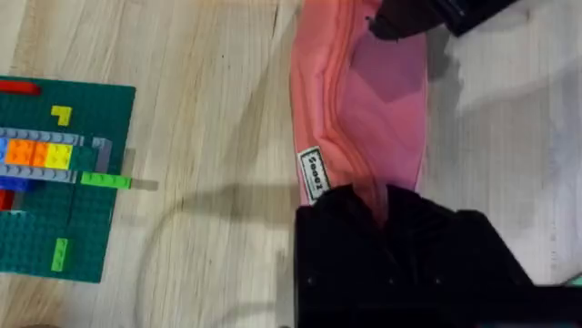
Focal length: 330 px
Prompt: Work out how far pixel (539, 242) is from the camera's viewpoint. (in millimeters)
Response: 249 mm

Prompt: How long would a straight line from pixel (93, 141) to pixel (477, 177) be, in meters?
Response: 0.282 m

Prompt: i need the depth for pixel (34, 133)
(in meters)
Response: 0.220 m

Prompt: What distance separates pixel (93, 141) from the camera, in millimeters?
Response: 221 mm

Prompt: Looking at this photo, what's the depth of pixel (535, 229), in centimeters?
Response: 25.0 cm

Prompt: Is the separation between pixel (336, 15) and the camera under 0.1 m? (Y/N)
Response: N

